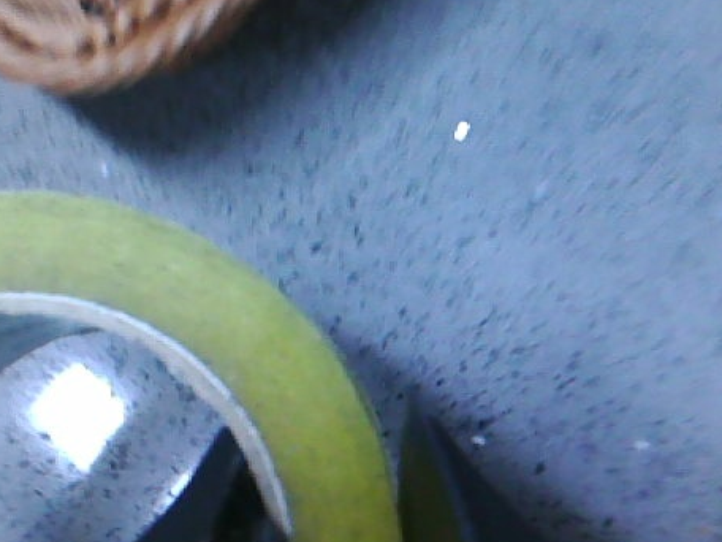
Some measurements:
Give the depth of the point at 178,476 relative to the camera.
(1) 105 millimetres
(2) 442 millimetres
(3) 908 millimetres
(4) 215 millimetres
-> 4
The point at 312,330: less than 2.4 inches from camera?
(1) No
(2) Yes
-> 1
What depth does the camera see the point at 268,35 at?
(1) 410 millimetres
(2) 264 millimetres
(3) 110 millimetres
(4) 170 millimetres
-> 2
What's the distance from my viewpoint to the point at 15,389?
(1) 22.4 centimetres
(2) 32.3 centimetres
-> 1
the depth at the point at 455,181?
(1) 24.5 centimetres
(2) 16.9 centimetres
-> 1
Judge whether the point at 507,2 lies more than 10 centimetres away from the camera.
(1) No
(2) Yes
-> 2
